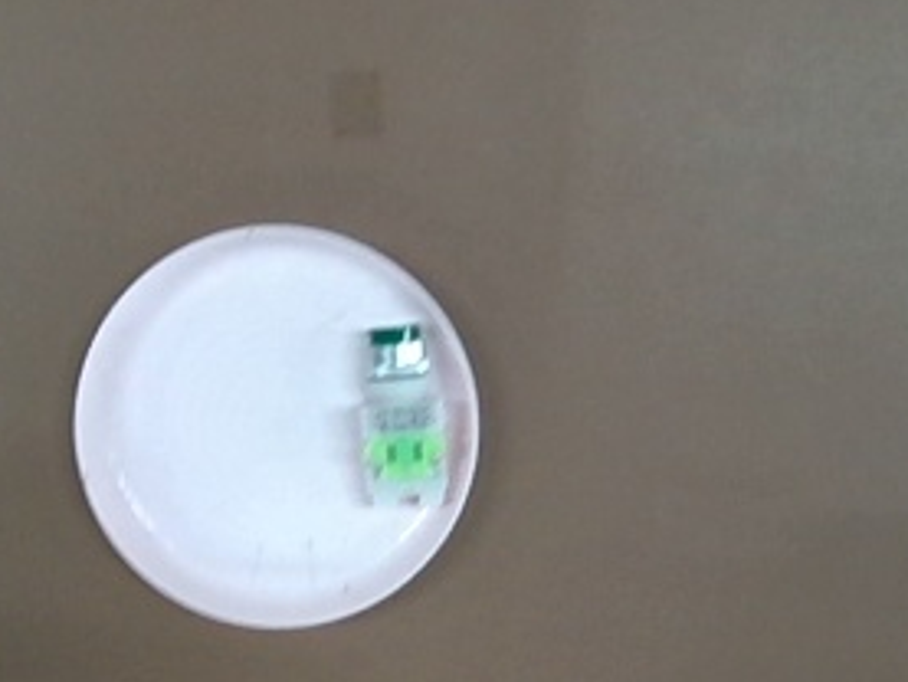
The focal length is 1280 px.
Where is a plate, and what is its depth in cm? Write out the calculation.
Location: (224, 372)
Opposite edges: (276, 227), (276, 627)
Apparent size = 627 - 227 = 400 px
Real size ≈ 18.6 cm
Distance from the camera = focal length × real size / apparent size = 1280 × 18.6 / 400 = 59.5 cm
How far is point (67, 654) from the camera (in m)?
0.615
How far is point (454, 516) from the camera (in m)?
0.588
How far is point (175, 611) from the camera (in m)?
0.612
